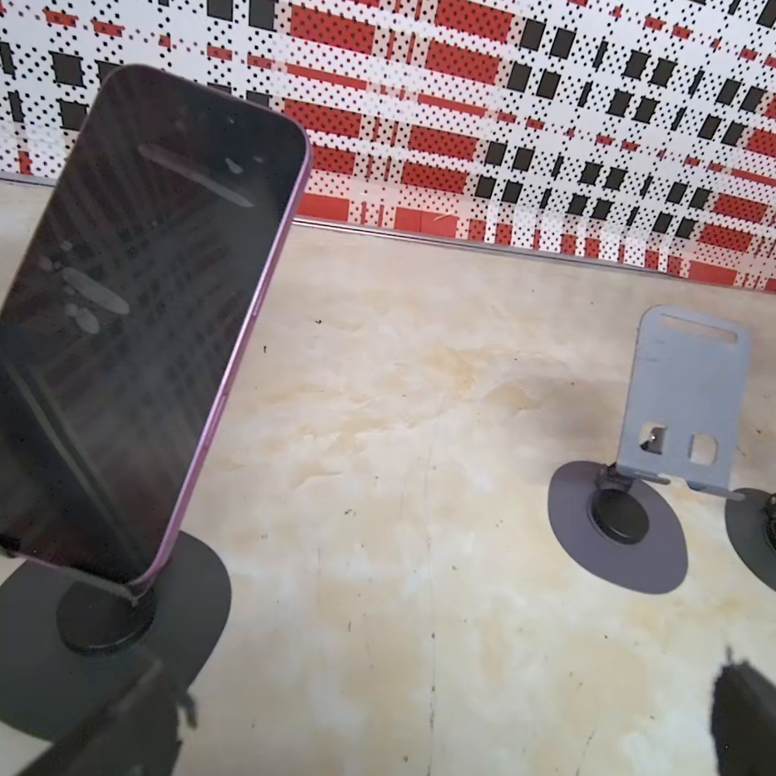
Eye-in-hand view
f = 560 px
Which half of a mirrored copy of this photo contains the purple-edged phone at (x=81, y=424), left or right?
A) left B) right
Answer: B) right
To put the purple-edged phone dead centre, is aiming the camera a bit more to the right the correct fix?
A) no B) yes
Answer: A) no
